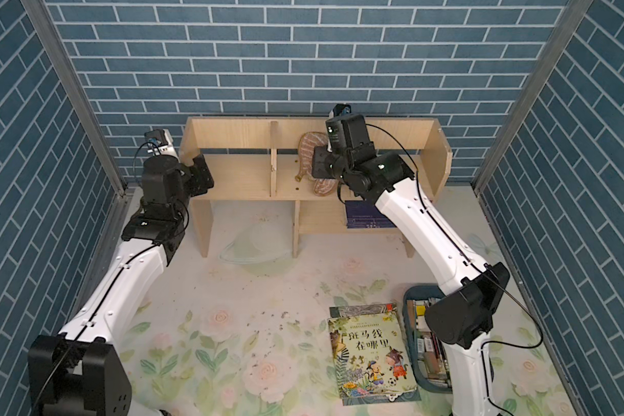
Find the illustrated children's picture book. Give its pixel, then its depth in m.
(374, 367), 0.850 m
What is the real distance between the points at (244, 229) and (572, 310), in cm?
83.8
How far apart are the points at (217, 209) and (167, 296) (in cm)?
30.8
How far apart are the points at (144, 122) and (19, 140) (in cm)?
33.8
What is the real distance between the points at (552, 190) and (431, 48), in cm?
46.3
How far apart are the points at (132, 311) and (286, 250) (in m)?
0.587
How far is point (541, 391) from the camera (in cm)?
83.4
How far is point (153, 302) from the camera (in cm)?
96.9
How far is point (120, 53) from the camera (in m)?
0.936
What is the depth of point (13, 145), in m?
0.783
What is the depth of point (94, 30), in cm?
88.8
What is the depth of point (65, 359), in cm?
41.6
